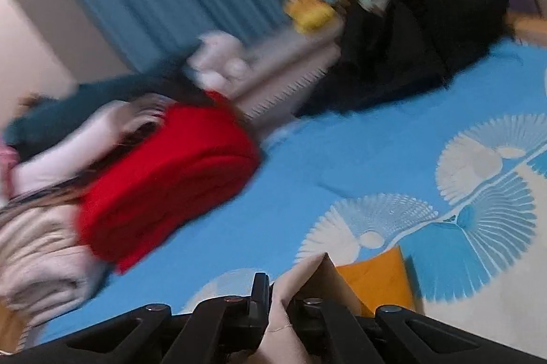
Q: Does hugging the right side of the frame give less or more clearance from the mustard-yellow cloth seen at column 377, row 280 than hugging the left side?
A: less
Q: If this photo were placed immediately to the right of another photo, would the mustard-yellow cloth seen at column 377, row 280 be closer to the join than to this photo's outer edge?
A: no
